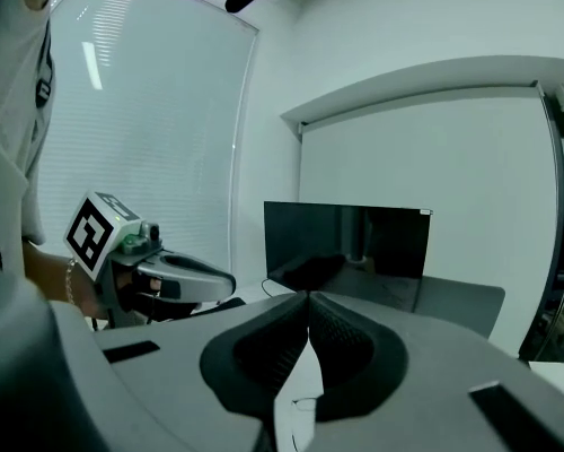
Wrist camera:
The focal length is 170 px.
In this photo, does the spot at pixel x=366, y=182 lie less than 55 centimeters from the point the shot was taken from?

nope

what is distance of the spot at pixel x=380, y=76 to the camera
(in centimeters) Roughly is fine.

49

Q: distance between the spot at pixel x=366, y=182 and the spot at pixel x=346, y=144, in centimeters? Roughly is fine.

25

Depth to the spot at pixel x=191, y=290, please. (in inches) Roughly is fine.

6

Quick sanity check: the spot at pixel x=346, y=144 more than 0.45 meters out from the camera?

yep

